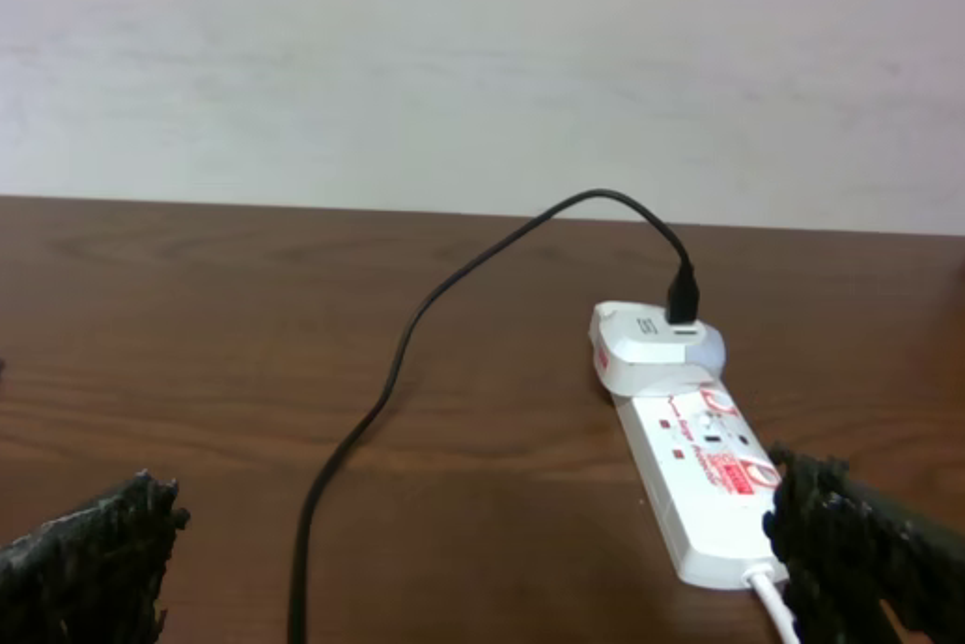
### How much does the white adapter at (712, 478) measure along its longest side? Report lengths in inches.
6.2 in.

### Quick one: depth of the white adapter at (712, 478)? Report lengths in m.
0.291 m.

